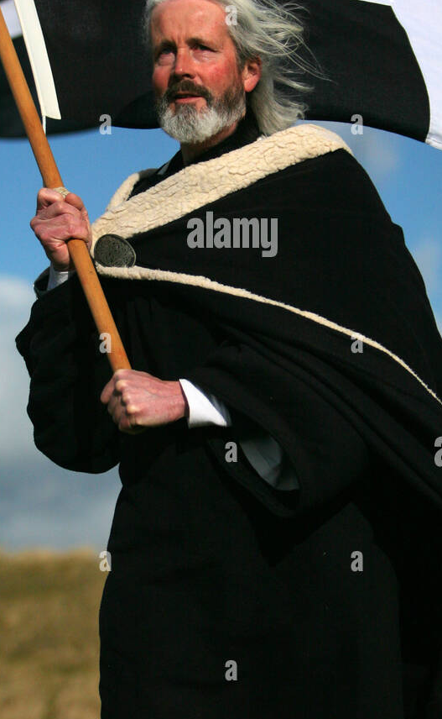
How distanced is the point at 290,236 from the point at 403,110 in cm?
125

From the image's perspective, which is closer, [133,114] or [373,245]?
[373,245]

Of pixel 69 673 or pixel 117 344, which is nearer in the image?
pixel 117 344

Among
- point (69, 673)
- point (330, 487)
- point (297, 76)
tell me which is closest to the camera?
point (330, 487)

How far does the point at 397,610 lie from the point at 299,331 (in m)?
0.83

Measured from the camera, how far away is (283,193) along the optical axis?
3.63 m

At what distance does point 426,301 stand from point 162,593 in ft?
3.59

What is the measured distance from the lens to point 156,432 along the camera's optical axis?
3525mm

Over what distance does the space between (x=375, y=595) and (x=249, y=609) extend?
13.8 inches

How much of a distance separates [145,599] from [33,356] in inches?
29.3

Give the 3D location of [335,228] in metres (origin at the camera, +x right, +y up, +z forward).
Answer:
(0.31, 0.35, 3.61)

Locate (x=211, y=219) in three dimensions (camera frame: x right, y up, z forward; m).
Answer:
(-0.02, 0.38, 3.60)

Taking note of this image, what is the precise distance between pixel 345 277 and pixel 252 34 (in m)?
0.84

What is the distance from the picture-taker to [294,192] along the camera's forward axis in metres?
3.64

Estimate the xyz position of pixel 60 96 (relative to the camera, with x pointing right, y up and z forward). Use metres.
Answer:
(-0.52, 0.84, 4.29)

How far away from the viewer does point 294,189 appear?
3648 millimetres

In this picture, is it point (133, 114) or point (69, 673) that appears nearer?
point (133, 114)

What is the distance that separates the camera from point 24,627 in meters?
9.47

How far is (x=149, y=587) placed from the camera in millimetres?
3430

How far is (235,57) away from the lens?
12.6ft

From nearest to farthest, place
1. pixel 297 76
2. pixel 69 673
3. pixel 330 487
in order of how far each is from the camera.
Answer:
pixel 330 487, pixel 297 76, pixel 69 673

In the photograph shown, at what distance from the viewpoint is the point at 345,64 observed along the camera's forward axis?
4.64 m

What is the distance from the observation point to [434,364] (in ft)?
12.3
